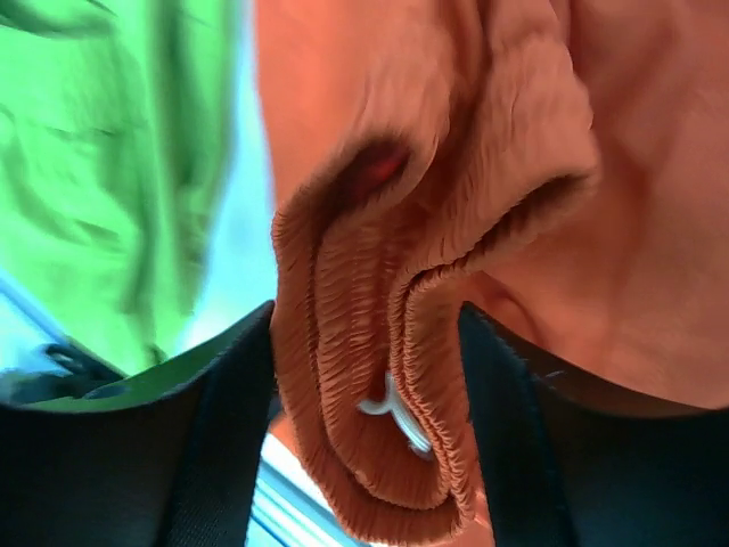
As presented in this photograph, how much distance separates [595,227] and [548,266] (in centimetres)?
2.1

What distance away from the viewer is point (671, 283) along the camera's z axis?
148mm

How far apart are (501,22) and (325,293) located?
0.10 metres

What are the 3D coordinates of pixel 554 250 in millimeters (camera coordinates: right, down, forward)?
(64, -10, 163)

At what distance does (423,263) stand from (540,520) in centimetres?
8.2

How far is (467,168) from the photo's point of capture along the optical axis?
0.445ft

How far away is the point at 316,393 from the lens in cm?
16.0

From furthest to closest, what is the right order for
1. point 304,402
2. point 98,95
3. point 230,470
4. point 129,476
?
point 98,95 > point 304,402 > point 230,470 > point 129,476

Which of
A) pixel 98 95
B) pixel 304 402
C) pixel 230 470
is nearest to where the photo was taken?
pixel 230 470

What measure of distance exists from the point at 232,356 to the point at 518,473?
7.1 centimetres

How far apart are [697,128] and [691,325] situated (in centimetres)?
6.4

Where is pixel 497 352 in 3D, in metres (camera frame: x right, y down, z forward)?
(0.031, 0.020, 0.117)

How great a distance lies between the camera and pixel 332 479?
17.3 centimetres

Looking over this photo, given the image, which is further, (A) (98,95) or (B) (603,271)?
(A) (98,95)

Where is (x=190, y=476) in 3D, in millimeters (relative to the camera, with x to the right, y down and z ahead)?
(-36, 39, 86)

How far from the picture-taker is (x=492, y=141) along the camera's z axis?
0.13m

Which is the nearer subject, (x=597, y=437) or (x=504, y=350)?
(x=597, y=437)

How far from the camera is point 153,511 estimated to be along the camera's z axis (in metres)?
0.07

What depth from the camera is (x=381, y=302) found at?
0.16 m

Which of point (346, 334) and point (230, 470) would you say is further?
point (346, 334)

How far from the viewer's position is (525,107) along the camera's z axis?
0.404 ft

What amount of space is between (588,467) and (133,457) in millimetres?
71

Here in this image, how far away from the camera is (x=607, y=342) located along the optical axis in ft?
0.56
